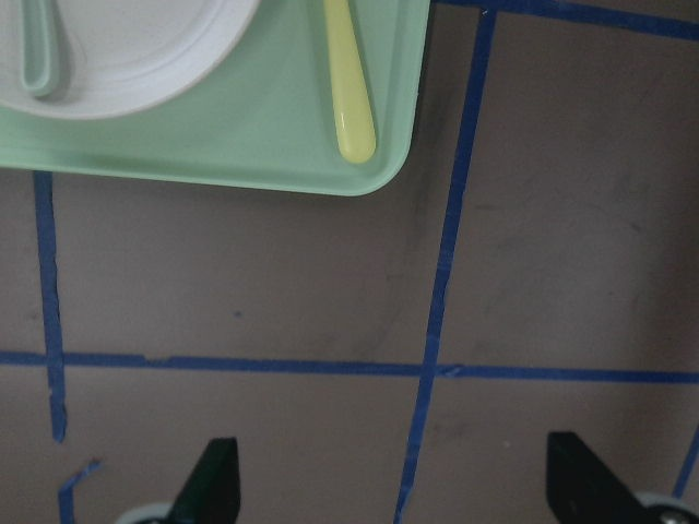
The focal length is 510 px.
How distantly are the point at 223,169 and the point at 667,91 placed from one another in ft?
0.91

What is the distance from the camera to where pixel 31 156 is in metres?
0.27

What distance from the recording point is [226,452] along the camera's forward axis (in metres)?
0.14

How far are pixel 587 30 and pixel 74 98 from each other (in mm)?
288

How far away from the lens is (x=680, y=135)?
0.32m

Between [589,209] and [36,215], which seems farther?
[589,209]

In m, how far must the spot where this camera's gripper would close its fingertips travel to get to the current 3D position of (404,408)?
0.21

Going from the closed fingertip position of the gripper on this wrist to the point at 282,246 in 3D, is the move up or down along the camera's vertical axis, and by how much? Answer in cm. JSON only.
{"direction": "up", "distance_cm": 6.9}

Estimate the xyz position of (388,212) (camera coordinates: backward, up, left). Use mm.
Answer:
(-316, 32, -23)

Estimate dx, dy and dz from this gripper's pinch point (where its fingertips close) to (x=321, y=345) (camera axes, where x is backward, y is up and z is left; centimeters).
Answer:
(-17.8, 0.3, 3.2)

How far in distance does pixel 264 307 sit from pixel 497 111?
7.38 inches

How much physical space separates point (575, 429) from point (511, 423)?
0.05 meters

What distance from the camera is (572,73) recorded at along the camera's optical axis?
0.30 metres

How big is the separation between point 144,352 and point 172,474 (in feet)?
0.32

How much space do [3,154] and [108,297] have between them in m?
0.10

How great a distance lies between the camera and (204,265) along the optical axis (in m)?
0.31

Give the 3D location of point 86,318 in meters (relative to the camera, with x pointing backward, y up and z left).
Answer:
(-0.312, -0.034, 0.163)

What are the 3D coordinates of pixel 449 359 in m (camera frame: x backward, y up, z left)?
(-0.354, -0.067, -0.069)

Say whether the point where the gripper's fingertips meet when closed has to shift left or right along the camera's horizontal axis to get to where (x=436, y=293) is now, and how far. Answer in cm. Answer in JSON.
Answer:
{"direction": "right", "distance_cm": 4.5}

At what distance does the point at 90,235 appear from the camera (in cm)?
29.7

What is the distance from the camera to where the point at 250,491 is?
368 millimetres

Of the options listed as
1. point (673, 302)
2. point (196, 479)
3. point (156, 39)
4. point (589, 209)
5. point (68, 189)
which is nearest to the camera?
point (196, 479)

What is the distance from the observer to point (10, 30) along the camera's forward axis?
25.3 cm

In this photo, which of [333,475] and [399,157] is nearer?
[399,157]

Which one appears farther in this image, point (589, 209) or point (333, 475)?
point (333, 475)

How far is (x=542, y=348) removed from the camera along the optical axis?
361mm

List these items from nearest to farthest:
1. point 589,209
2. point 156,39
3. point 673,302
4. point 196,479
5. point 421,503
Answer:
point 196,479 → point 156,39 → point 589,209 → point 673,302 → point 421,503
